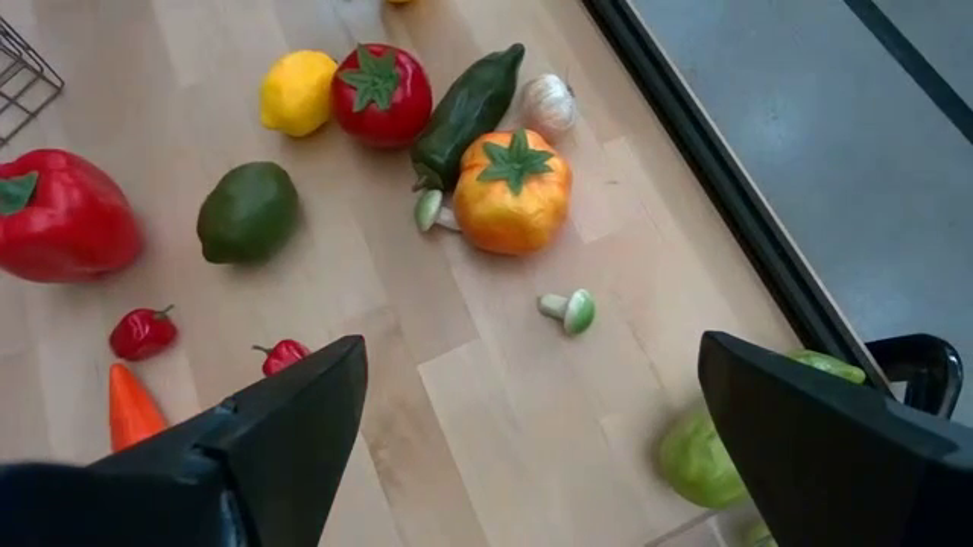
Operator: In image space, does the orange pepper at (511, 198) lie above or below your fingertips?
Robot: above
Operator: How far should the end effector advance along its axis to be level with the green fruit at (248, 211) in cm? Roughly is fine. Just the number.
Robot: 22
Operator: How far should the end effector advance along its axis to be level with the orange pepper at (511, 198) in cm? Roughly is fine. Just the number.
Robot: 20
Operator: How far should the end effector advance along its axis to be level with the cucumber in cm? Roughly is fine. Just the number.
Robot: 28
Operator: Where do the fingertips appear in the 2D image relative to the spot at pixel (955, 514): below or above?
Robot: above
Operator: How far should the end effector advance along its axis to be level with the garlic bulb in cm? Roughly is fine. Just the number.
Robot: 27
